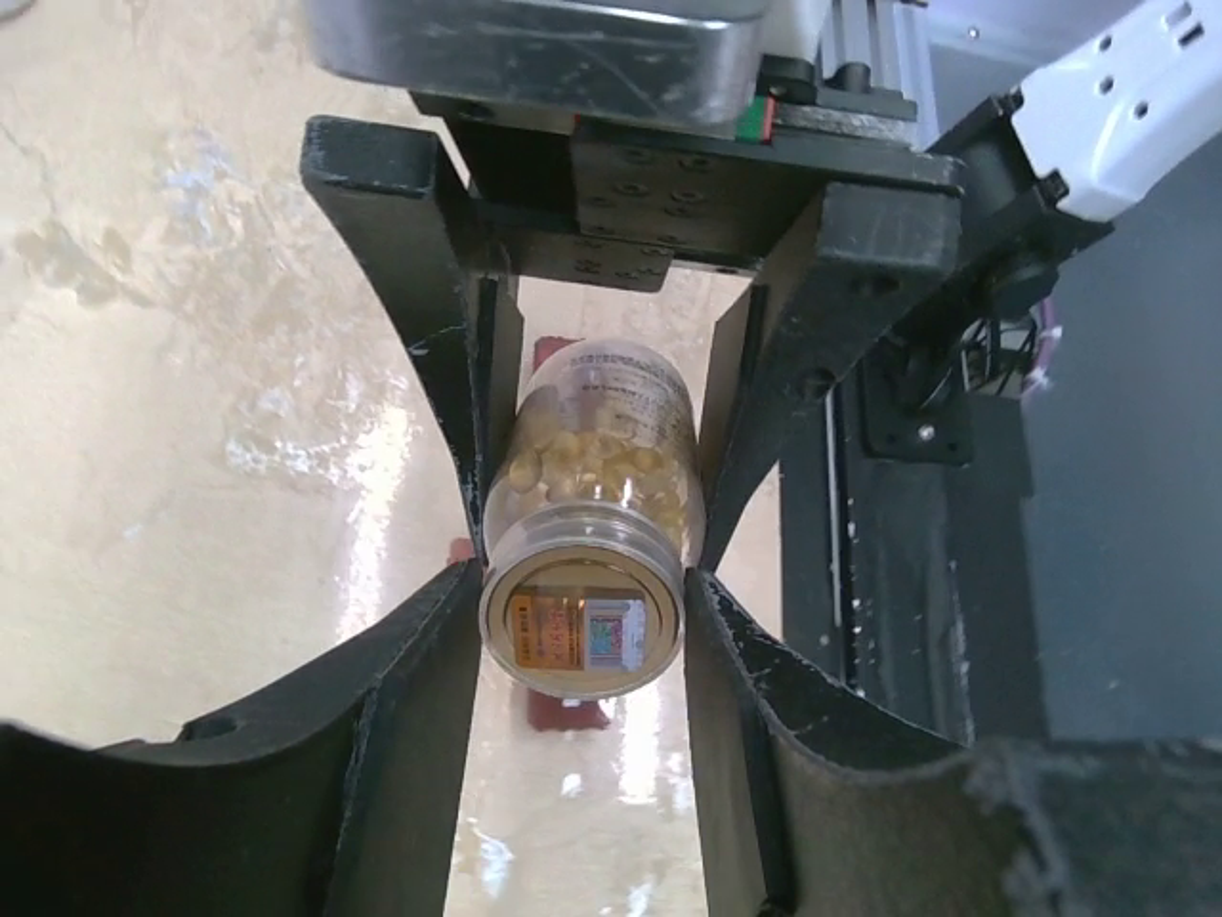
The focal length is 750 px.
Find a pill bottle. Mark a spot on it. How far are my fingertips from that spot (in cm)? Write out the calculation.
Where the fingertips would meet: pixel (582, 587), depth ≈ 14.8 cm
Pill bottle: pixel (596, 505), depth ≈ 14.6 cm
Ahead = object depth - fingertip depth = 14.6 - 14.8 = -0.2 cm
Right of the fingertips ≈ 0.3 cm
Down from the fingertips ≈ -1.6 cm
Total distance = sqrt(ahead^2 + right^2 + down^2) = sqrt((-0.2)^2 + 0.3^2 + (-1.6)^2) = 1.6 cm
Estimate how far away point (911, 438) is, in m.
0.442
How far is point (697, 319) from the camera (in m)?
0.451
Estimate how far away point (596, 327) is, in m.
0.434
